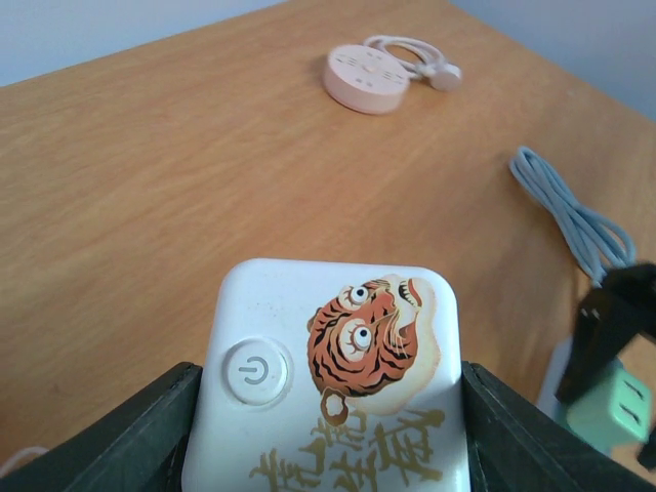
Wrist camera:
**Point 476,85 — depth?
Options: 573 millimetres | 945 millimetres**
573 millimetres

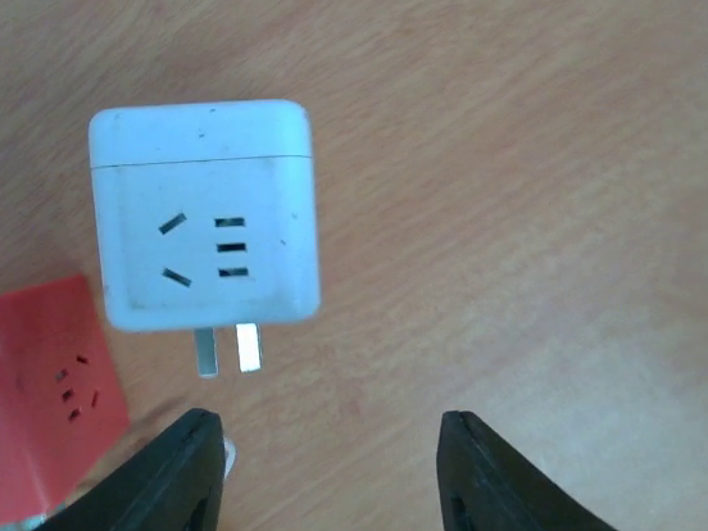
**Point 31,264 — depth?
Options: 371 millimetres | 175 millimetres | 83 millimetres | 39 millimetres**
175 millimetres

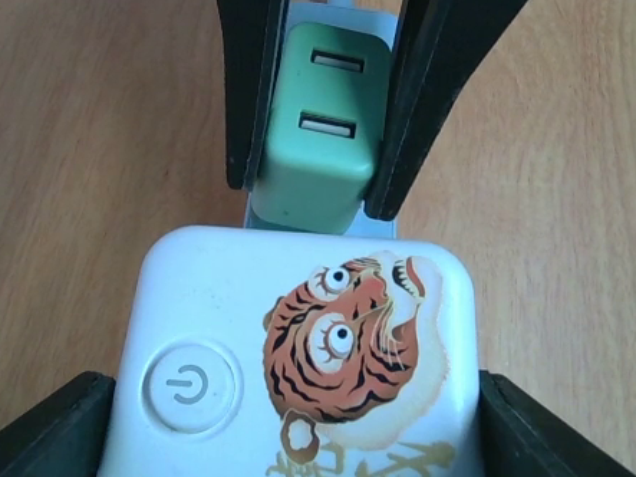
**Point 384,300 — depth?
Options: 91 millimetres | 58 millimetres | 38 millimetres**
91 millimetres

